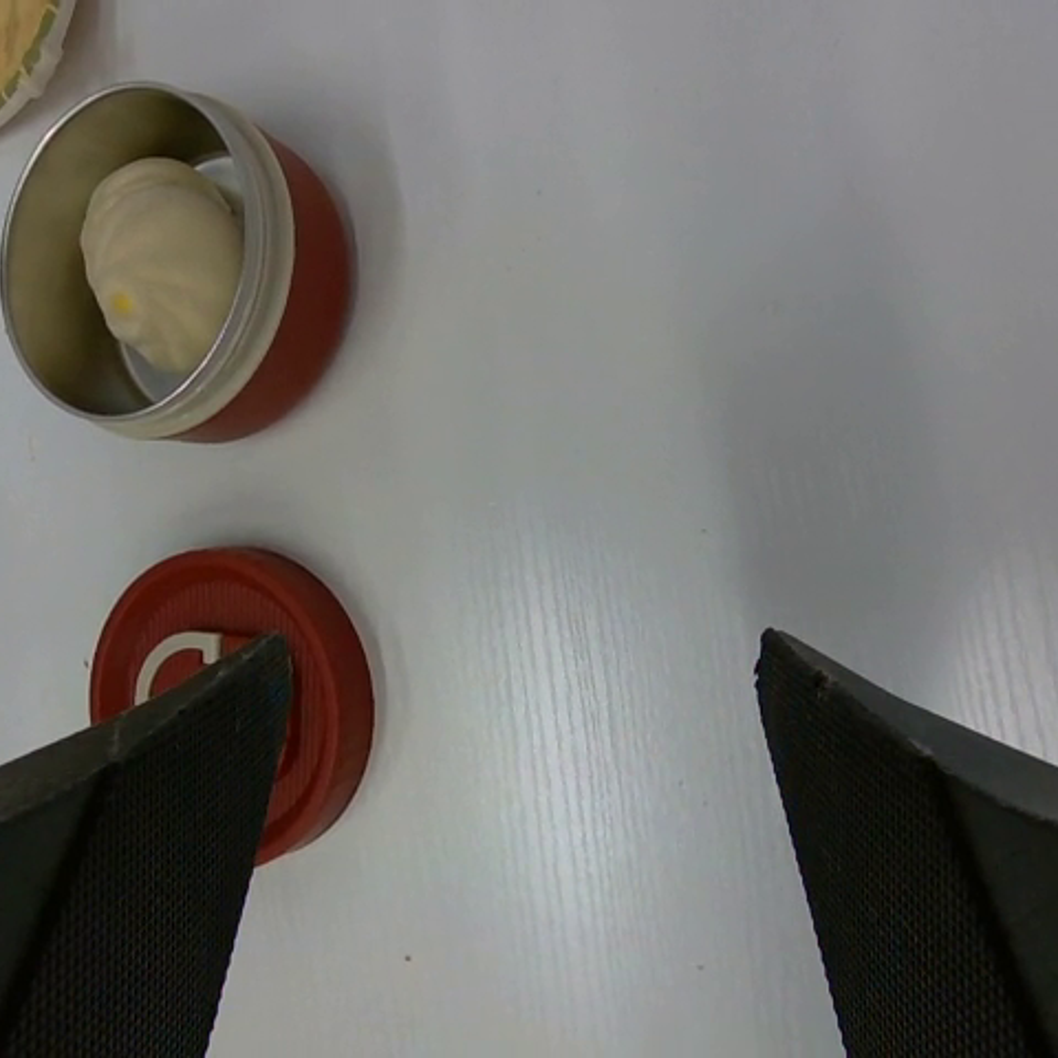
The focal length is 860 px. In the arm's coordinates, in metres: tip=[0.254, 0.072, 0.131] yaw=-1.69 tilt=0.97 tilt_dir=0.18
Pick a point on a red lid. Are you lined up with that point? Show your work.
Red lid: at (197, 605)
Where the gripper would land, going straight down: (678, 614)
Gap right in the picture: about -0.174 m
Gap up in the picture: about 0.001 m
Picture right, in the arm's axes = (cos(yaw), sin(yaw)) = (cos(-1.69), sin(-1.69)) = (-0.119, -0.993)
Picture up, in the arm's axes = (-sin(yaw), cos(yaw)) = (0.993, -0.119)
Move = gap right * picture right + gap up * picture up = -0.174 * (-0.119, -0.993) + 0.001 * (0.993, -0.119) = (0.022, 0.173) m
Target = tip + move = (0.254, 0.072) + (0.022, 0.173) = (0.276, 0.245) m
Distance to move = sqrt(0.022^2 + 0.173^2) = 0.174 m
Lined up (within 0.02 m)? 0.174 >= 0.02, so no
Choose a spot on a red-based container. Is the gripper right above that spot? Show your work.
Red-based container: at (285, 320)
Where the gripper would land, going straight down: (678, 614)
Gap right in the picture: about -0.114 m
Gap up in the picture: about 0.093 m
Picture right, in the arm's axes = (cos(yaw), sin(yaw)) = (cos(-1.69), sin(-1.69)) = (-0.119, -0.993)
Picture up, in the arm's axes = (-sin(yaw), cos(yaw)) = (0.993, -0.119)
Move = gap right * picture right + gap up * picture up = -0.114 * (-0.119, -0.993) + 0.093 * (0.993, -0.119) = (0.106, 0.102) m
Target = tip + move = (0.254, 0.072) + (0.106, 0.102) = (0.360, 0.174) m
Distance to move = sqrt(0.106^2 + 0.102^2) = 0.147 m
Lined up (within 0.02 m)? 0.147 >= 0.02, so no
